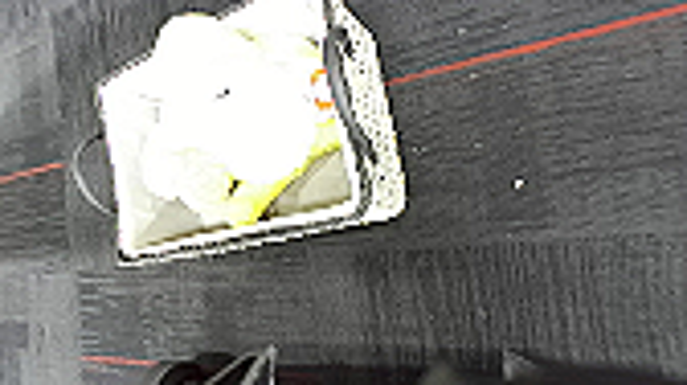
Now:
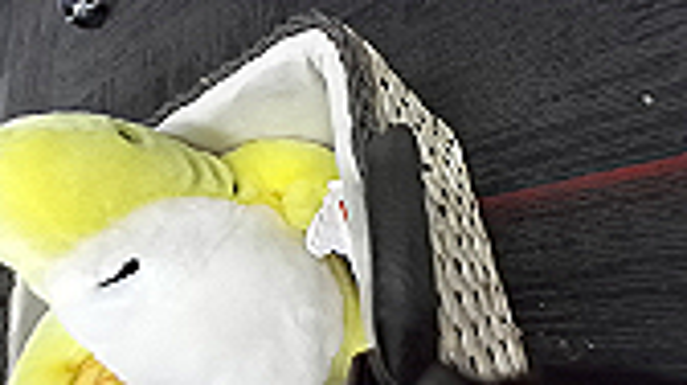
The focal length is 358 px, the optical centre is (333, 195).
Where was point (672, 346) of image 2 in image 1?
[453, 143]
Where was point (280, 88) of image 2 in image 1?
[286, 10]
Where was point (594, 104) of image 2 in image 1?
[440, 33]
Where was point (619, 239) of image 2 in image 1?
[441, 99]
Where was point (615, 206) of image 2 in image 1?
[441, 84]
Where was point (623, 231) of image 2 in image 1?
[443, 96]
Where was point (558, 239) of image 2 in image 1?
[417, 101]
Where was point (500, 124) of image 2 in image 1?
[397, 41]
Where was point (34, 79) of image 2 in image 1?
out of view
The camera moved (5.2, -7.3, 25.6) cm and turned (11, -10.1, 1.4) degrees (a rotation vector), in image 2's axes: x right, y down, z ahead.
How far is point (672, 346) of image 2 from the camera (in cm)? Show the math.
Match in image 1: (453, 143)
Lens distortion: small
Without the rotation = (453, 143) rotated by (-11, 10.1, -1.4) degrees = (526, 207)
Parallax in x = 526 - 672 = -146 px
Pixels from centre = 526 - 333 = 193 px
Depth = (focal length * move right - pixels from centre * move ahead) / parallax = (358 * 5.2 - 193 * 25.6) / (-146) = (1861.6 - 4940.8) / (-146) = -3079.2 / (-146) = 21.1 cm
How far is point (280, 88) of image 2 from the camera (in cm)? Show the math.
Match in image 1: (286, 10)
Lens distortion: small
Without the rotation = (286, 10) rotated by (-11, 10.1, -1.4) degrees = (347, 92)
Parallax in x = 347 - 280 = 67 px
Pixels from centre = 347 - 333 = 14 px
Depth = (focal length * move right - pixels from centre * move ahead) / parallax = (358 * 5.2 - 14 * 25.6) / 67 = (1861.6 - 358.4) / 67 = 1503.2 / 67 = 22.4 cm
